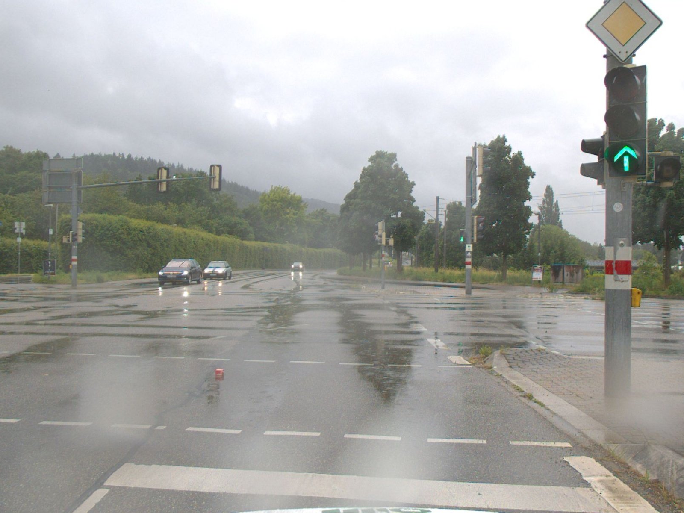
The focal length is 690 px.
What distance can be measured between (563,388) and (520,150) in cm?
3893

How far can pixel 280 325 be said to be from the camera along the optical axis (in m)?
15.3

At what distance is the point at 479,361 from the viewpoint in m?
10.2

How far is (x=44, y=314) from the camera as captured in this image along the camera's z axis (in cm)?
1746

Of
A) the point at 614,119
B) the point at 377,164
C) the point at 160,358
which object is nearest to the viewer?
the point at 614,119

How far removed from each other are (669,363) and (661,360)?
1.21 feet

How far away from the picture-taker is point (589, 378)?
335 inches

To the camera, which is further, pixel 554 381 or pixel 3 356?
pixel 3 356

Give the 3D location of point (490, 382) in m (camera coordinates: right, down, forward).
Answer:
(1.82, 1.47, 8.47)

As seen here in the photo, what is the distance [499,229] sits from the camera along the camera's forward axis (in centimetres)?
4548

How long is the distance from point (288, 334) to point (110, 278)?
103 ft

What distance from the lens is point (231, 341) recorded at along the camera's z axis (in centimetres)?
1215

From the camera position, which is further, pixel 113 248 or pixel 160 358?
pixel 113 248

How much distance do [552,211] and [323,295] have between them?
2017cm

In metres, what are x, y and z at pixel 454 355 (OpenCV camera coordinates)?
(1.73, 1.45, 10.67)

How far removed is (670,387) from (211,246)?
231ft

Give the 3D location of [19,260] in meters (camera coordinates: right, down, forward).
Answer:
(-25.20, 0.27, 53.80)

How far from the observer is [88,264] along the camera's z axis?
47.9 m

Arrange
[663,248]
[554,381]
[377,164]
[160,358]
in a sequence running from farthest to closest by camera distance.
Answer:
[377,164] > [663,248] > [160,358] > [554,381]

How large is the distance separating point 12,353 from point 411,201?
4586cm

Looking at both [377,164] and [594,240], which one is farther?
[377,164]

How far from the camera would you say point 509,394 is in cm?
774

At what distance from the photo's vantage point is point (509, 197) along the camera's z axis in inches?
1840
